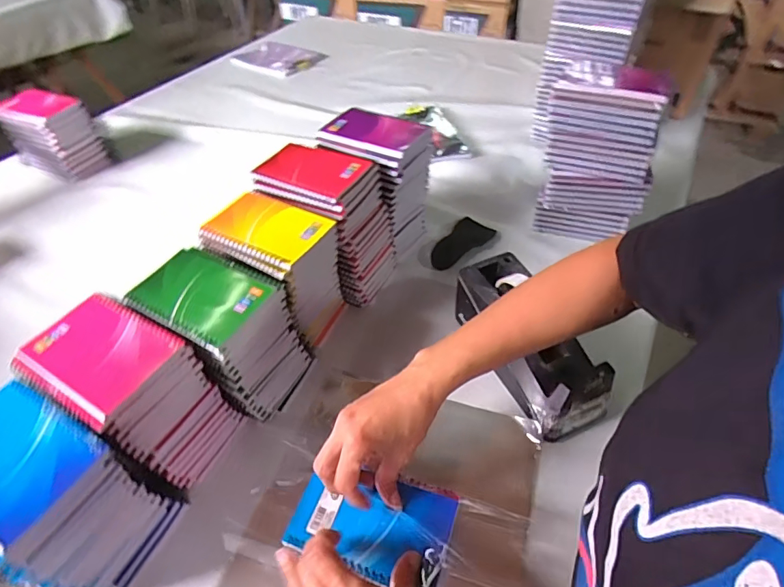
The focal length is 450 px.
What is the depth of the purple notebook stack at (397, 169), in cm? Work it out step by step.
Opposite edges: (335, 117), (416, 244)
Actual size ≈ 21.9 cm
Apparent size = √((416 − 335)² + (244 − 117)²) = 151 px
Depth = focal length × actual size / apparent size = 450 × 21.9 / 151 = 65.3 cm
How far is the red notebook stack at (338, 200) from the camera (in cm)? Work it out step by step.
Opposite edges: (284, 146), (389, 278)
Actual size ≈ 22.4 cm
Apparent size = √((389 − 284)² + (278 − 146)²) = 169 px
Depth = focal length × actual size / apparent size = 450 × 22.4 / 169 = 59.6 cm
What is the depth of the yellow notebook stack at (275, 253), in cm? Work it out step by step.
Opposite edges: (220, 212), (335, 320)
Actual size ≈ 19.2 cm
Apparent size = √((335 − 220)² + (320 − 212)²) = 158 px
Depth = focal length × actual size / apparent size = 450 × 19.2 / 158 = 54.7 cm
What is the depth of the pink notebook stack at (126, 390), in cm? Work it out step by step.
Opposite edges: (47, 326), (222, 450)
Actual size ≈ 21.1 cm
Apparent size = √((222 − 47)² + (450 − 326)²) = 214 px
Depth = focal length × actual size / apparent size = 450 × 21.1 / 214 = 44.4 cm
